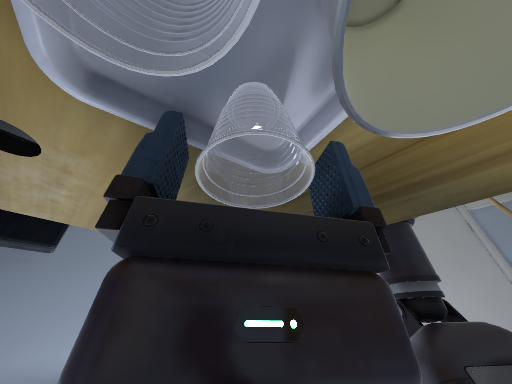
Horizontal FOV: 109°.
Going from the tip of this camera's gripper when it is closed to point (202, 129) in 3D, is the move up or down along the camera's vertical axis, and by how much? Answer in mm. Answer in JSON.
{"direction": "up", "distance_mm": 26}

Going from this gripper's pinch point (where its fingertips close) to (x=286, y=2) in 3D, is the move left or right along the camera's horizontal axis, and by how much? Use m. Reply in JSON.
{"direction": "right", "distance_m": 0.017}

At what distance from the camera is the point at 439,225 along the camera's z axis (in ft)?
6.075

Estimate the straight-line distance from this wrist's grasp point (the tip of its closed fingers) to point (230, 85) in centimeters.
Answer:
5.4

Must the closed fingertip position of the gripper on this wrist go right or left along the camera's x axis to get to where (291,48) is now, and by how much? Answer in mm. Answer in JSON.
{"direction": "right", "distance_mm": 23}

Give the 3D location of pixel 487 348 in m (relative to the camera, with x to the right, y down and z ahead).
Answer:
(0.525, 0.355, 0.414)

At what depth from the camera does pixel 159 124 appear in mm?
95

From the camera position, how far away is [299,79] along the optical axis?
0.134 m

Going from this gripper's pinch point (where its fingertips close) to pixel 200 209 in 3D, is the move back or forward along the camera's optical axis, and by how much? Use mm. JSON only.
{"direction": "back", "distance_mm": 62}

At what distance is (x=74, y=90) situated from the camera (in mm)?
123

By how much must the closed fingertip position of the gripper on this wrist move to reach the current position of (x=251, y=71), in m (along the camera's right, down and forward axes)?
(-0.003, -0.056, 0.001)

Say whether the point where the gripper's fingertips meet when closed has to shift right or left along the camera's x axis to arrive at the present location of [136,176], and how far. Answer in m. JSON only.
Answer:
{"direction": "left", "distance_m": 0.049}

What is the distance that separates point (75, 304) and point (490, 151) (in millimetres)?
1904

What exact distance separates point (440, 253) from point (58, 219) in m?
2.633

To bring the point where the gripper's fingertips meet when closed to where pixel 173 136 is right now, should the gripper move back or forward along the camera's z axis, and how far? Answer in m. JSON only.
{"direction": "back", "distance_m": 0.034}

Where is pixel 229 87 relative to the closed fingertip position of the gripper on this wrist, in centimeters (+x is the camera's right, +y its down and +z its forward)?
(-2.0, -4.9, 1.0)

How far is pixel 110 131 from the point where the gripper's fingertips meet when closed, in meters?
0.145

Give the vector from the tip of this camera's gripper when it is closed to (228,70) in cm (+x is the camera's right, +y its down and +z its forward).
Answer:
(-1.9, -5.6, 0.0)

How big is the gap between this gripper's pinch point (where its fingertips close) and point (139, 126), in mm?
117

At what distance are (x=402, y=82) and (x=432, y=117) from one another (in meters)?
0.023
